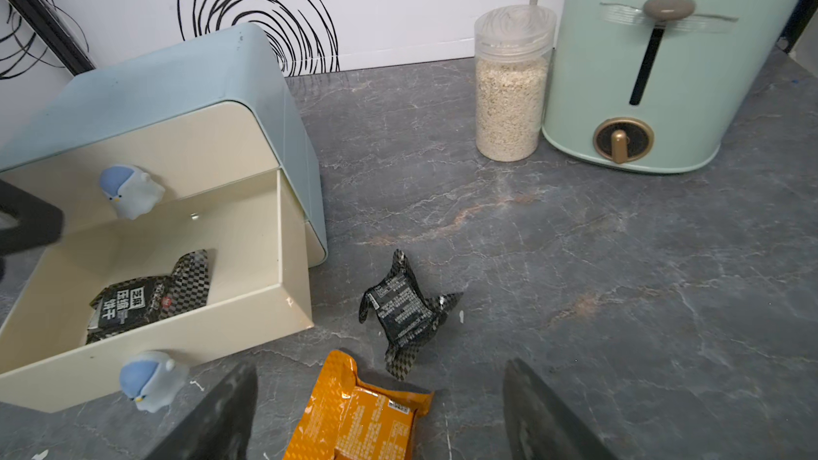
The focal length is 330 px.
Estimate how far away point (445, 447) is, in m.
0.197
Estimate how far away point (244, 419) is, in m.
0.086
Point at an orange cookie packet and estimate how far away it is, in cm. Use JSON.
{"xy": [353, 431], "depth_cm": 19.7}
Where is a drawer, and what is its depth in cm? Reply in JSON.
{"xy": [39, 370], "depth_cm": 17.1}
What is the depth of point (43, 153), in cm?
19.1
